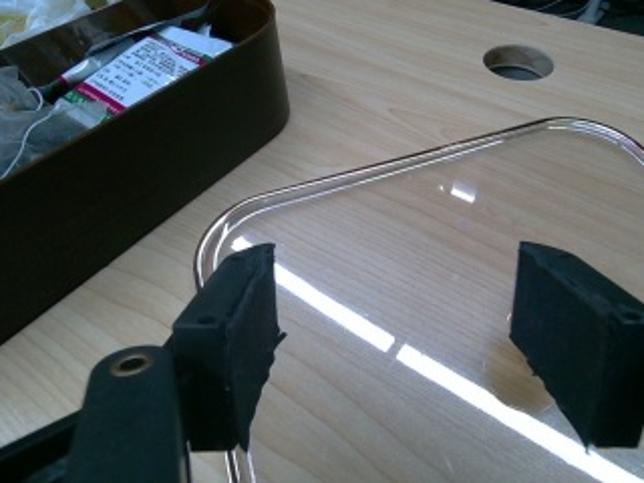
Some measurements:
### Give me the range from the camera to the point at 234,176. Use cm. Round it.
That's 26 cm.

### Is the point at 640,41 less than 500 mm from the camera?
Yes

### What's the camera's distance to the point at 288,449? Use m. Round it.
About 0.16 m from the camera.

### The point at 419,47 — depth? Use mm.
Close to 331 mm.

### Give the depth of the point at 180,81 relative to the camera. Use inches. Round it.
Depth: 8 in.

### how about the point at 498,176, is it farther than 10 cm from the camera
Yes

